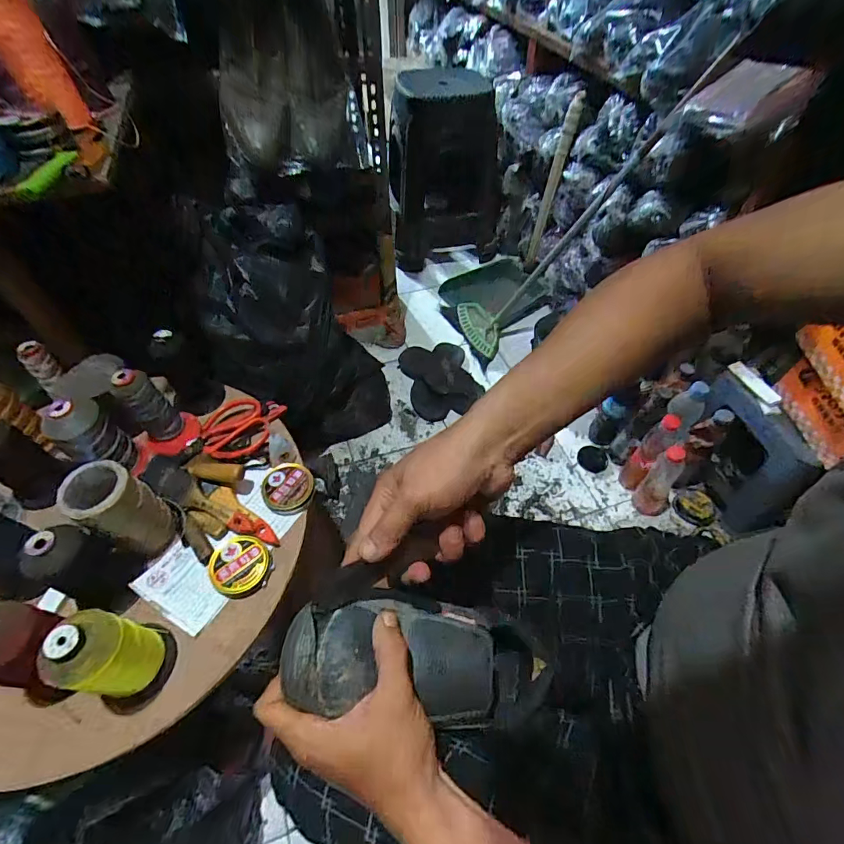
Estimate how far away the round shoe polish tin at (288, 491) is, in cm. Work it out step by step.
Edge pixels: (261, 488), (314, 488)
Real span ≈ 7.5 cm
Span in the image = 314 − 261 = 53 px
Focal length ≈ 440 px
Distance = focal length × real span / span in the image = 440 × 7.5 / 53 = 62.3 cm
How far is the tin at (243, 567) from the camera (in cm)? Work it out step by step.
Edge pixels: (206, 567), (273, 567)
Real span ≈ 8.3 cm
Span in the image = 273 − 206 = 67 px
Distance = focal length × real span / span in the image = 440 × 8.3 / 67 = 54.5 cm
